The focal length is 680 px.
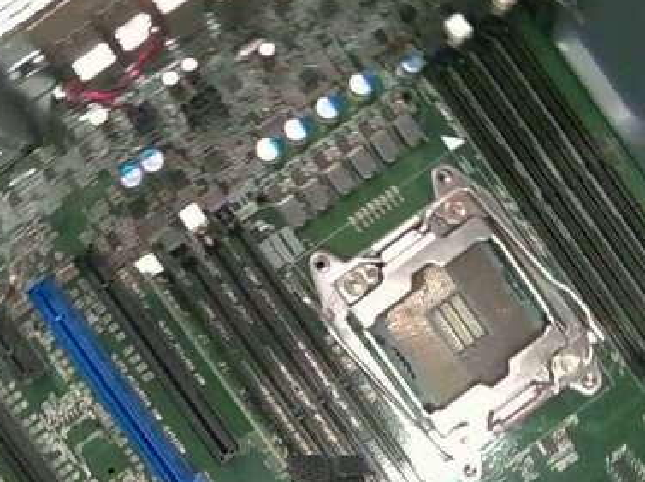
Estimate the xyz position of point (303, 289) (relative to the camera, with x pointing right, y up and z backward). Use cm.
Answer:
(-0.7, -1.8, -24.9)

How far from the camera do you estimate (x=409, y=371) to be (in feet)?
0.82

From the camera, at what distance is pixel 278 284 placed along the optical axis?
24.4cm

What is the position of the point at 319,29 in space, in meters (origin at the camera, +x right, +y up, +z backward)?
(-0.001, 0.079, -0.256)

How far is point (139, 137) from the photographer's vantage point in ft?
0.82

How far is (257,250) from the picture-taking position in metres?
0.24

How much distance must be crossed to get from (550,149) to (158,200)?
0.15 meters

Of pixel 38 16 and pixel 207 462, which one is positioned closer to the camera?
pixel 38 16

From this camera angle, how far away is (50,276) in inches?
9.60

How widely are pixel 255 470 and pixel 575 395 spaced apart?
0.405 ft

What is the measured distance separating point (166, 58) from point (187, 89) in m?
0.01

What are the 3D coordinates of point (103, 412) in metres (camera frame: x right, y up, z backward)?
(-0.081, -0.063, -0.242)

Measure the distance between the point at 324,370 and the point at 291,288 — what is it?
0.107 feet

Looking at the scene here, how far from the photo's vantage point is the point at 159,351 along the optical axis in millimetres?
237

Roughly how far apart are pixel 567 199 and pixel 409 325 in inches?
2.98

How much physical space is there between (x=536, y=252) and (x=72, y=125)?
179 millimetres

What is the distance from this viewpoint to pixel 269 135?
252 millimetres

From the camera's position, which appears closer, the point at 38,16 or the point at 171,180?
the point at 38,16

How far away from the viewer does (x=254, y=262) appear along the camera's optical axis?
244 millimetres

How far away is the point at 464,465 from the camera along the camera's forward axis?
249mm

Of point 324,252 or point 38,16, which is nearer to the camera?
point 38,16
